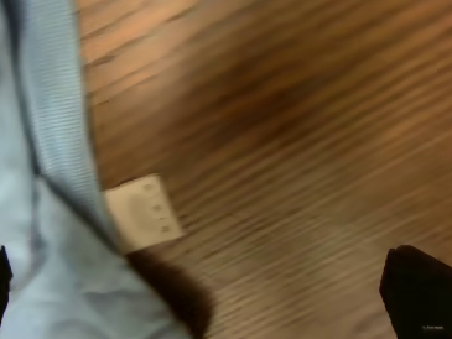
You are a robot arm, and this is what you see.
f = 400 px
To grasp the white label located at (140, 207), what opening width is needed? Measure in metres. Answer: about 0.022 metres
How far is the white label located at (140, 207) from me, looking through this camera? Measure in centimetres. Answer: about 15.0 centimetres
